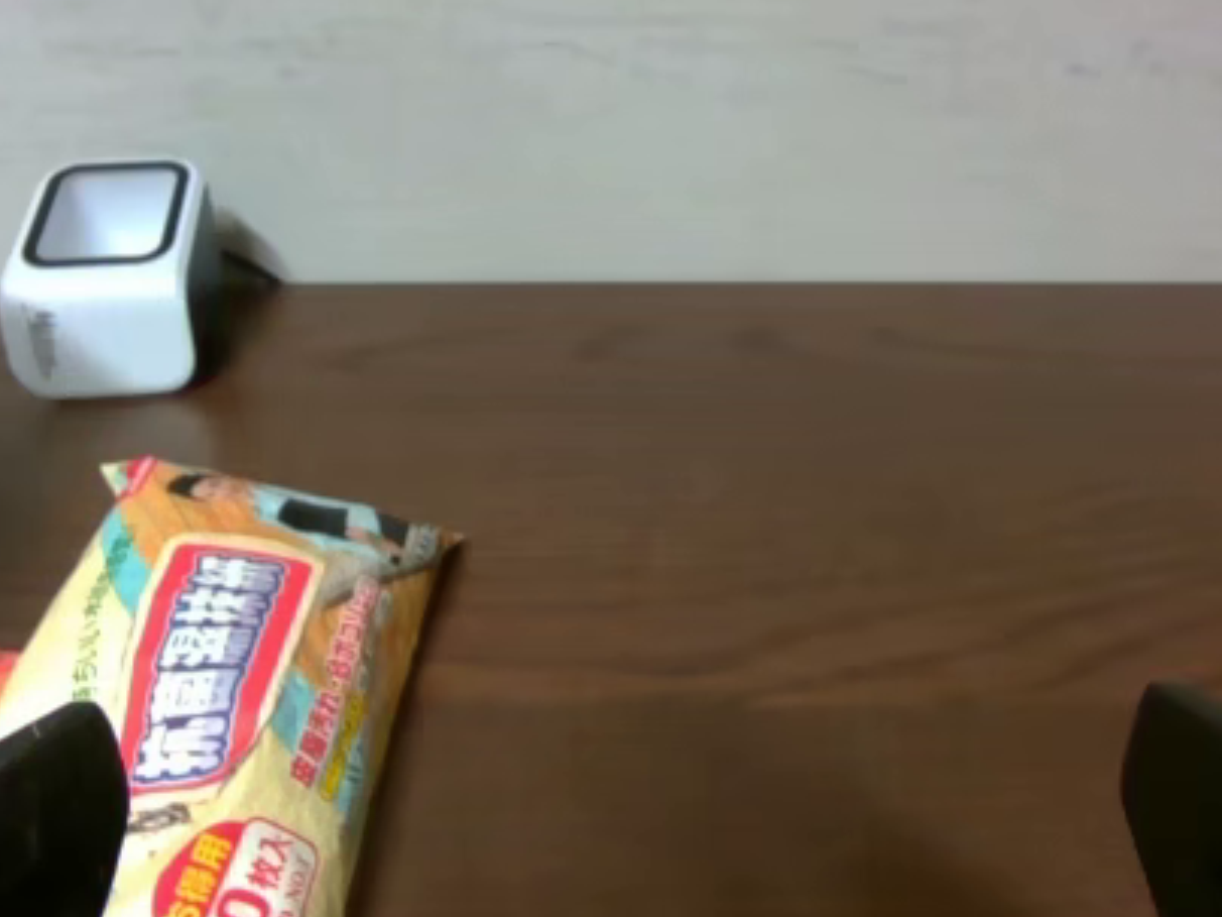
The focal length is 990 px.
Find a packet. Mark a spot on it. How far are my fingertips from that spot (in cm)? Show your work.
Where the fingertips would meet: pixel (606, 792), depth ≈ 9.5 cm
Packet: pixel (231, 627), depth ≈ 26.8 cm
Forward = object depth - fingertip depth = 26.8 - 9.5 = 17.3 cm
Right of the fingertips ≈ -10.3 cm
Down from the fingertips ≈ 1.9 cm
Distance = √(forward² + right² + down²) = √(17.3² + (-10.3)² + 1.9²) = 20.2 cm
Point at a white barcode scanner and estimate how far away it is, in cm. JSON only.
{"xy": [110, 285], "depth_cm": 46.0}
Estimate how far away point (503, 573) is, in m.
0.37
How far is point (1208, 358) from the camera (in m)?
0.51
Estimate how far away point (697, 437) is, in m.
0.45
